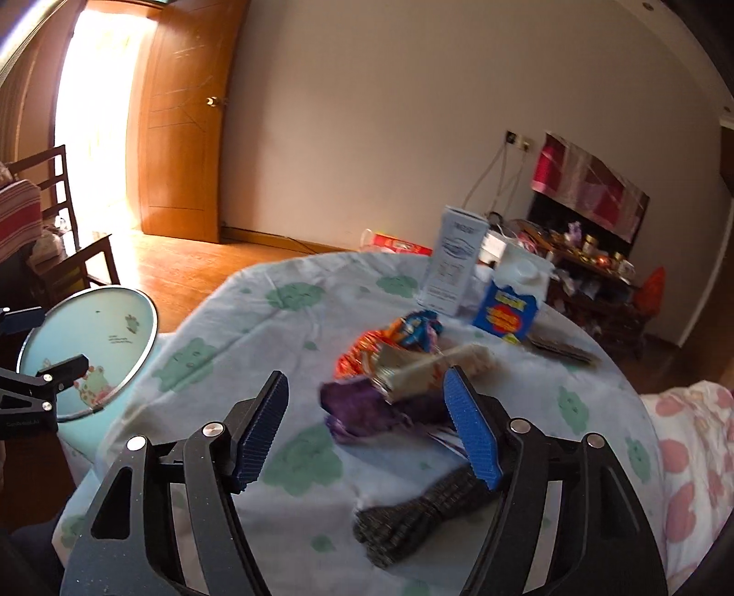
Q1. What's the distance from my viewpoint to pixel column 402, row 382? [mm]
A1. That's 185mm.

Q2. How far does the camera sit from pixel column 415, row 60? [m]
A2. 1.165m from the camera.

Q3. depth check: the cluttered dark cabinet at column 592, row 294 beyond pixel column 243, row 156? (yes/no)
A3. no

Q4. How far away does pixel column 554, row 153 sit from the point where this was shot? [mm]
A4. Approximately 1148mm.

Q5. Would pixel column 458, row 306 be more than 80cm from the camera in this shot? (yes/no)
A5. no

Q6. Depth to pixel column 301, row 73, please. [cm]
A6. About 126.0cm from the camera.

